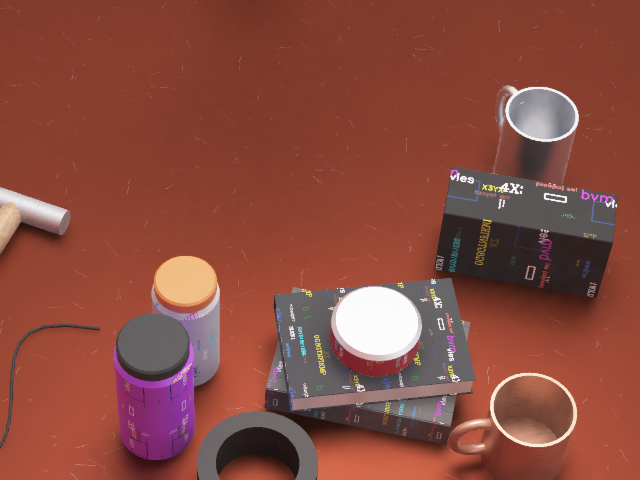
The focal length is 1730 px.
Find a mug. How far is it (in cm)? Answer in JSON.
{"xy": [526, 420], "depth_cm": 166.0}
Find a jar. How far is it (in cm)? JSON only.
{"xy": [154, 386], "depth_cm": 151.4}
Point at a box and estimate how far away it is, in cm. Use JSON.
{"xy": [526, 232], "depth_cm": 169.7}
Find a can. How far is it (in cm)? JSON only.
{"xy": [375, 331], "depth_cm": 160.6}
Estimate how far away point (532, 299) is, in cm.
175.3
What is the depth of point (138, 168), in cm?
183.3
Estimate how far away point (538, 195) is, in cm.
171.6
